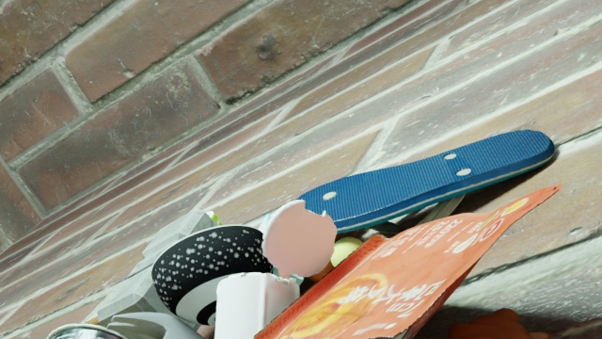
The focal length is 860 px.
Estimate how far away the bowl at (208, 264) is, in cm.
84.0
